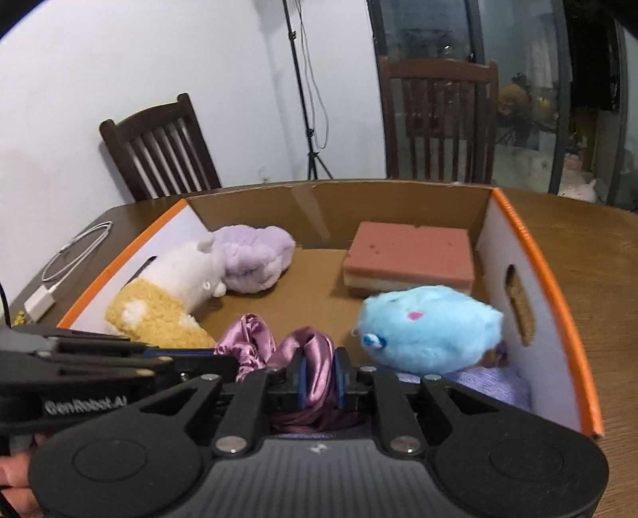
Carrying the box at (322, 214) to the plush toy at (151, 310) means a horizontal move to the left in the frame.
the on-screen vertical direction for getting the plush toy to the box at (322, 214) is up
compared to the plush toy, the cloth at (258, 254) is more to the right in this shot.
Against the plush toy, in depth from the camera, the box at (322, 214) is farther.
